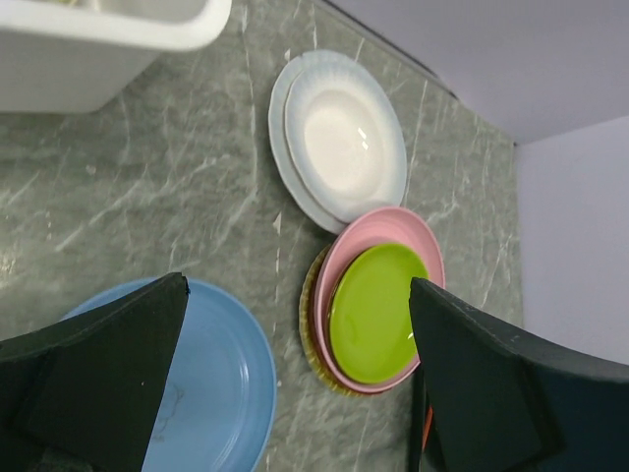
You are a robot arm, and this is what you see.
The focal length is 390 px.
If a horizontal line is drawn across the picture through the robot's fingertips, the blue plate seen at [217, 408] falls below it.
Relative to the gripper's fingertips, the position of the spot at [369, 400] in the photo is lower.
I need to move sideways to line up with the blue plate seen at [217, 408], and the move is 3.1 in left.
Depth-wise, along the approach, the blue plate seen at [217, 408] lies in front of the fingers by 0.6 in.
